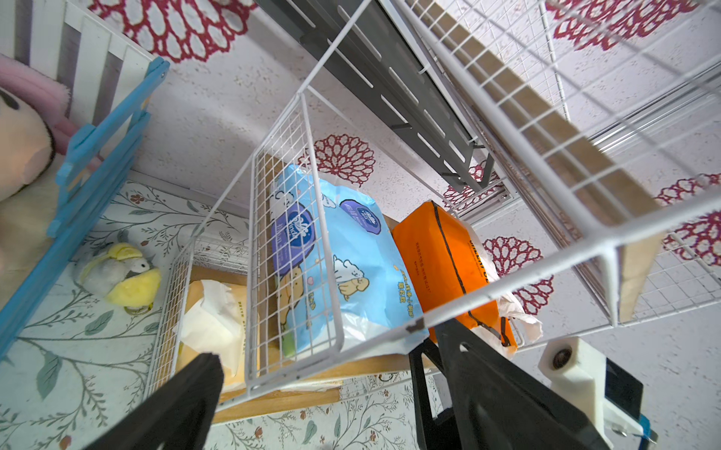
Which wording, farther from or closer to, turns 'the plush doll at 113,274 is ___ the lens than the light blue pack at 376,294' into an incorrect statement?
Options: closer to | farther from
closer to
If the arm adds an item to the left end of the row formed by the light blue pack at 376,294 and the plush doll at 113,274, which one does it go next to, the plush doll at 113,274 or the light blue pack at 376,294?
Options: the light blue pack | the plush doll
the plush doll
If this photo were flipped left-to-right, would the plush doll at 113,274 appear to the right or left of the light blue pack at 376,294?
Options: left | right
right
